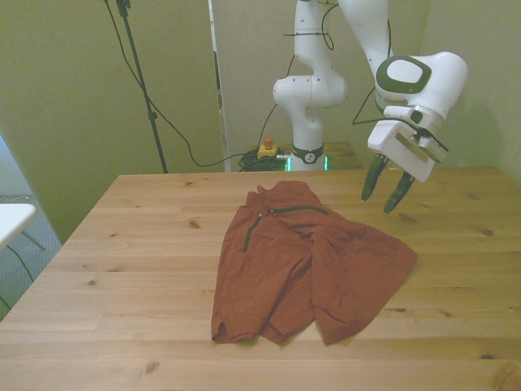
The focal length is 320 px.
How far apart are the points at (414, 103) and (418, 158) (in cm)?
11.8
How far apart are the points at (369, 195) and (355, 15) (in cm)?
42.9
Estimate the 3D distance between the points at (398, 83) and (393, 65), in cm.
4.2
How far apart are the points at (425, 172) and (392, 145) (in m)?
0.140
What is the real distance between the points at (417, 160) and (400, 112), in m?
0.126
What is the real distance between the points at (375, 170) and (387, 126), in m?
0.093
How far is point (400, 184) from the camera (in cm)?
72.4
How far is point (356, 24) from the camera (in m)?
0.768
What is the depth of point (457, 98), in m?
0.658
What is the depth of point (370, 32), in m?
0.782
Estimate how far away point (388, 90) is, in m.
0.687
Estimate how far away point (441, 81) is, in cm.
64.8
